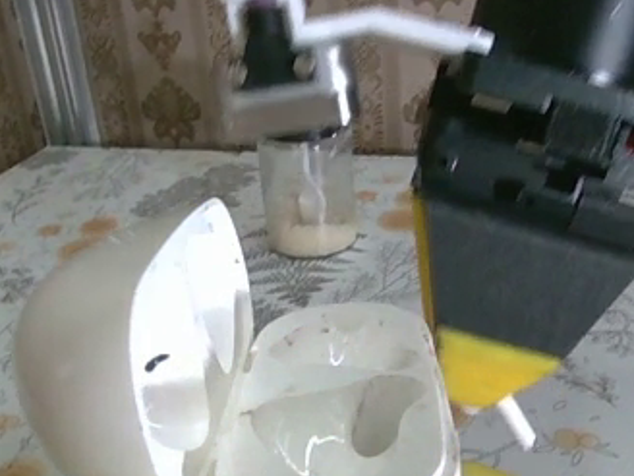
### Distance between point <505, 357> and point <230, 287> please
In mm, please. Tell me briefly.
Just about 138 mm.

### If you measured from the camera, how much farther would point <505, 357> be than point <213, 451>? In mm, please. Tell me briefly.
Estimated 137 mm.

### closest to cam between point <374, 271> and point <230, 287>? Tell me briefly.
point <230, 287>

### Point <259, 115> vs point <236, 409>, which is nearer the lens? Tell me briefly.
That's point <236, 409>.

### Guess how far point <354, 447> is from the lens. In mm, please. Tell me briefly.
67 mm, roughly.

